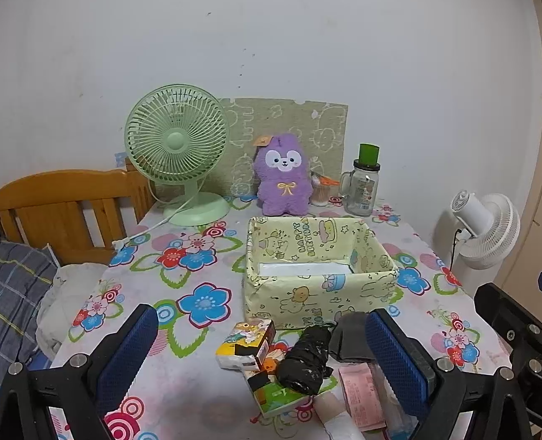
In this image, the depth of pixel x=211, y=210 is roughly 62 cm.
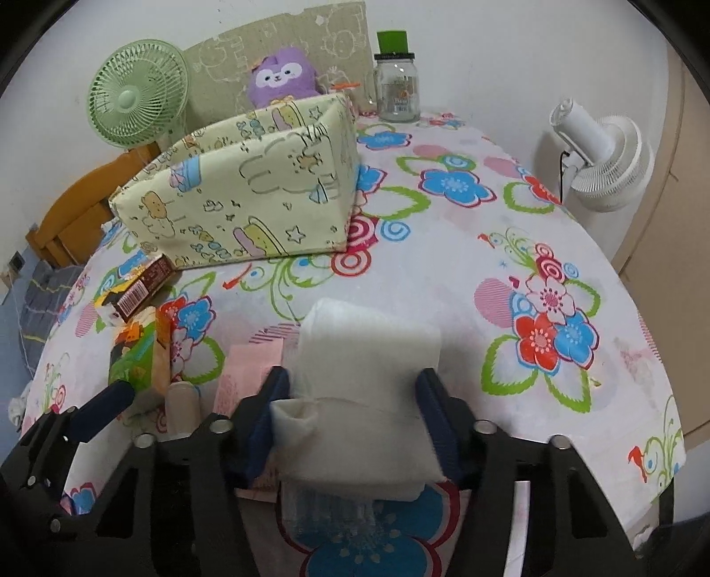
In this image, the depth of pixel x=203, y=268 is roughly 22 cm.
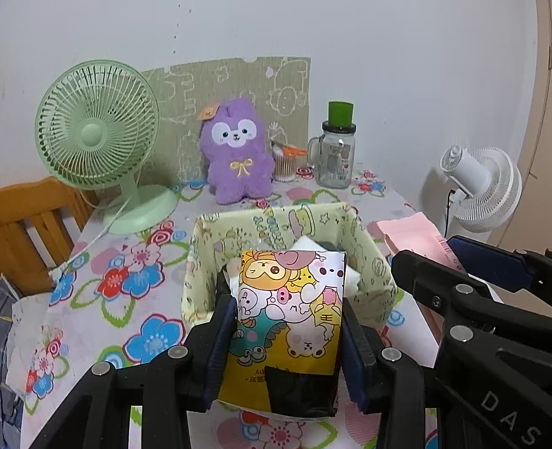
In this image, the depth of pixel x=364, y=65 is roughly 56 cm.
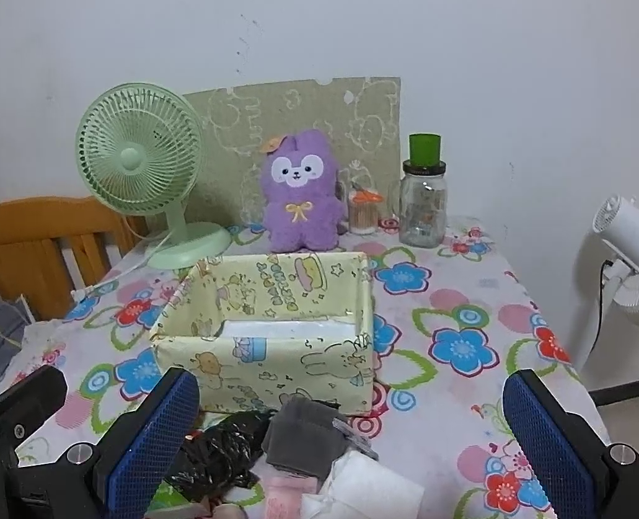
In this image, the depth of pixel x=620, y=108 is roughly 59 cm.
